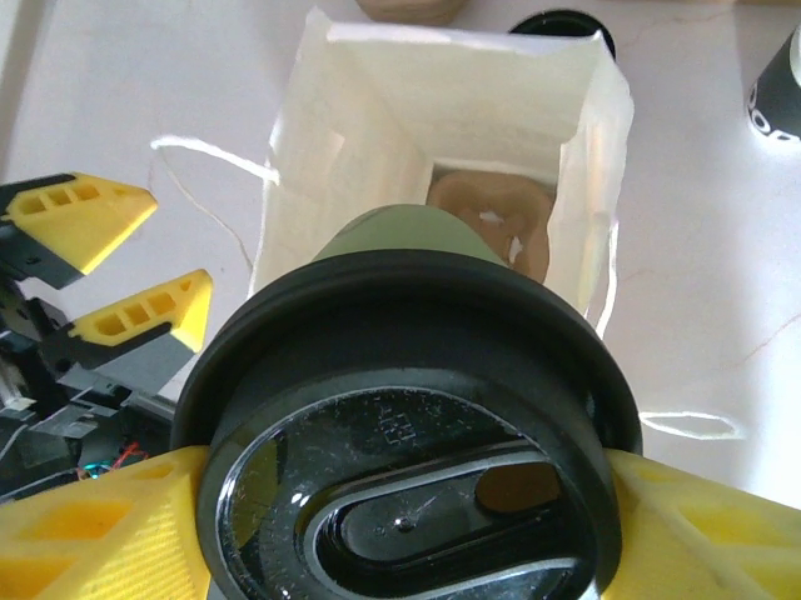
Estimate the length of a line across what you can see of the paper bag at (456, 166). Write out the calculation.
True size: about 13.4 cm
Edges: (273, 150), (620, 181)
Size in the image = sqrt((620 - 273)^2 + (181 - 150)^2) = 348 px
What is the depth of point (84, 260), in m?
0.265
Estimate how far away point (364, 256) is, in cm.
8.0
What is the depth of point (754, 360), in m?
0.382
